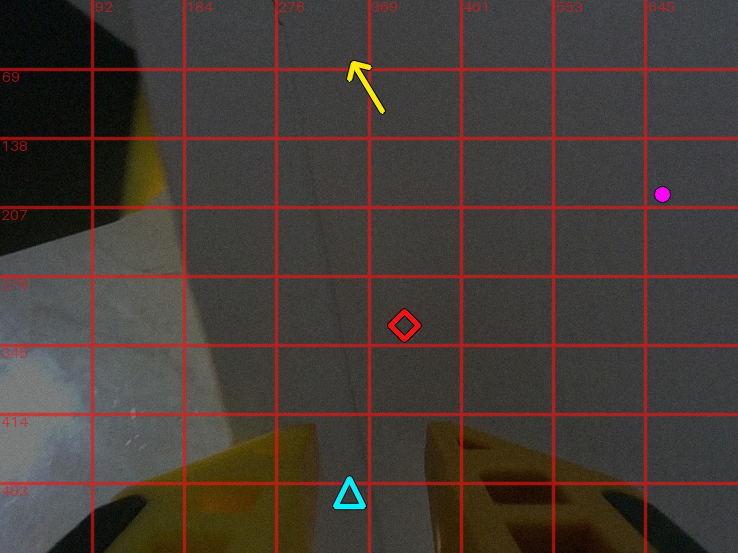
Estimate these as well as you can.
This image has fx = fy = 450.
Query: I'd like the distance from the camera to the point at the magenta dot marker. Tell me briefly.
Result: About 3.5 inches.
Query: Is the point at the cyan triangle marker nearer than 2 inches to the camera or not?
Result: Nope.
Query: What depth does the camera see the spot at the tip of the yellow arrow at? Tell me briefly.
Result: About 4.3 inches.
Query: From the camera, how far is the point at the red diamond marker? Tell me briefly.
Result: Depth: 4.4 inches.
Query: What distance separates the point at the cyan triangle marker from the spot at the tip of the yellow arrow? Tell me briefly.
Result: Around 4.4 inches, point to point.
